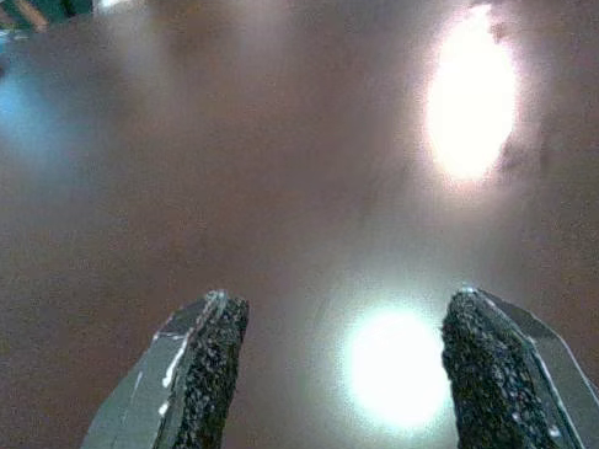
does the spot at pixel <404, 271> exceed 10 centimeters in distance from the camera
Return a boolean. True
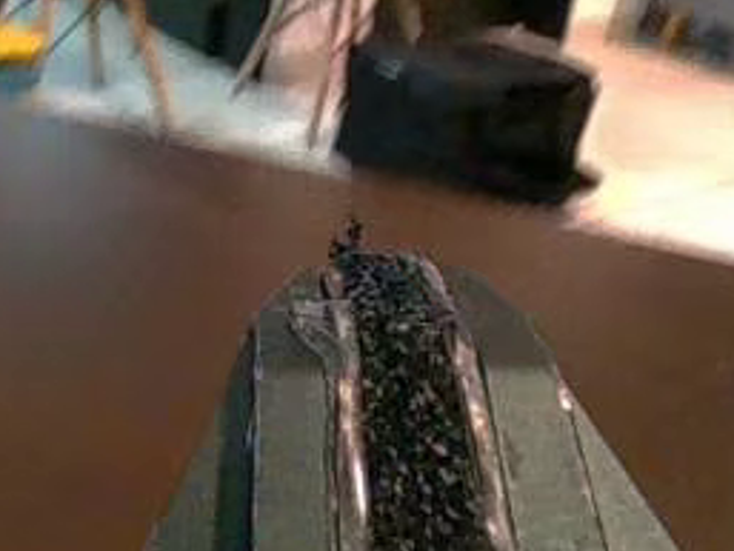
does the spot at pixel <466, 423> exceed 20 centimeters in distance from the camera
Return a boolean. False
